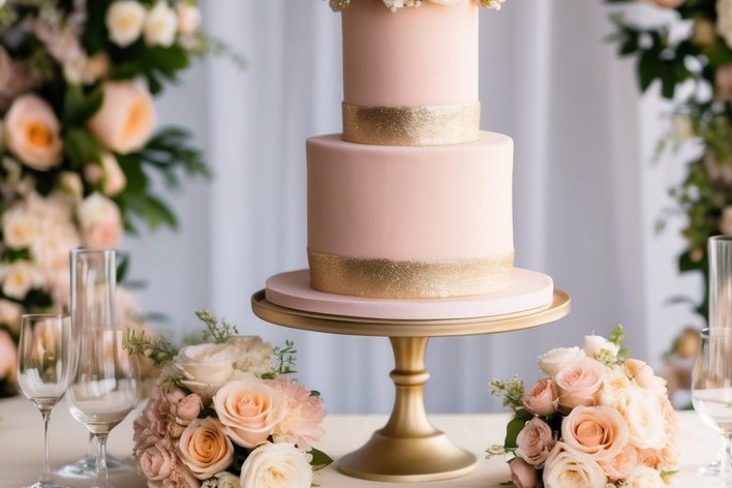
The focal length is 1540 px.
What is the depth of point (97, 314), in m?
2.289
